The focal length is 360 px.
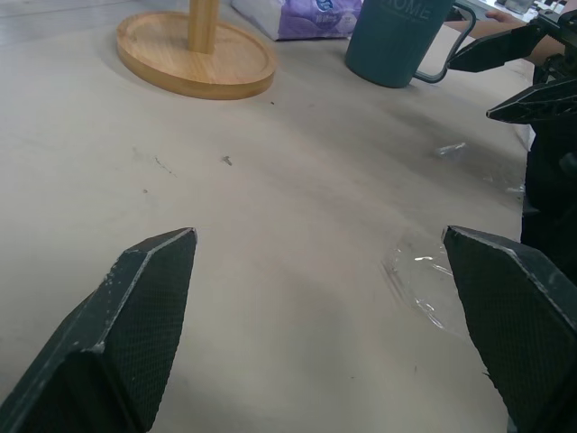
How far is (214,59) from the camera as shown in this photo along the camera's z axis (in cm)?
26.5

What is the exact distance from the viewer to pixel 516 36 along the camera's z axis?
272mm

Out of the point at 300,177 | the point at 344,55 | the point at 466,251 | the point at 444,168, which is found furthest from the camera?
the point at 344,55

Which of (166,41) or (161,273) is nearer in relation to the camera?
(161,273)

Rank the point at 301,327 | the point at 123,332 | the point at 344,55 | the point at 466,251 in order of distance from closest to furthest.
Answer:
the point at 123,332 < the point at 466,251 < the point at 301,327 < the point at 344,55

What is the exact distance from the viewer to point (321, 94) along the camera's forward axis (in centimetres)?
29.5

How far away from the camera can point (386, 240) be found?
19.1cm

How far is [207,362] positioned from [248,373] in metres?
0.014

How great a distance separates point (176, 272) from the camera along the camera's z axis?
85 mm

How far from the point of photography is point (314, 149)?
23.3 cm

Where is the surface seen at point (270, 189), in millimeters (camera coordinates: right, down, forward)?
(-10, -16, 193)

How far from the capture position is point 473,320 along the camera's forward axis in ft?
0.285

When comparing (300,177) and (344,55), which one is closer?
(300,177)

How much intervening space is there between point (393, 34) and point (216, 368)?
30.6 cm

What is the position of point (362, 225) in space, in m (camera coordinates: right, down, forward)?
(0.040, 0.004, 0.194)

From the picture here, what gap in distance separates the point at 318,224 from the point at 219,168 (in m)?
0.062

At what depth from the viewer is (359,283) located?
165 mm

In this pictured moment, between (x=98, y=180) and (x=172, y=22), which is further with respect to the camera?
(x=172, y=22)

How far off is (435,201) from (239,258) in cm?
14.0

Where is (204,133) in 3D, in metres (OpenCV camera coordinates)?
(-0.051, -0.051, 0.214)

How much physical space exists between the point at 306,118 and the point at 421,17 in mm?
141

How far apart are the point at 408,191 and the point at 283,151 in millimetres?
84

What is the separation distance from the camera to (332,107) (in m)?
0.283
